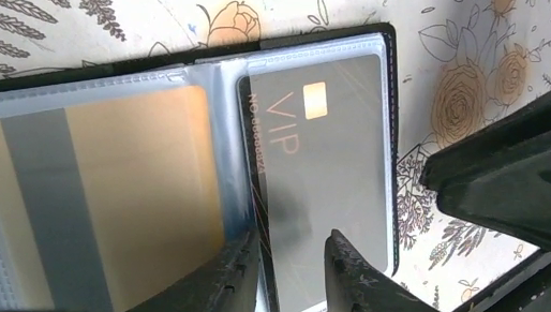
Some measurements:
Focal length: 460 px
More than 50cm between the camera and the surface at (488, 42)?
no

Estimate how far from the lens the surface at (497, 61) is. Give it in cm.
21.4cm

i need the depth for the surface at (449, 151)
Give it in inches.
7.0in

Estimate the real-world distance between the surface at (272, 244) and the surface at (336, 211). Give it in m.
0.028m

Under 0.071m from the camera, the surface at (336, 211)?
no

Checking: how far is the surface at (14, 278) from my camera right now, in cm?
11.2cm

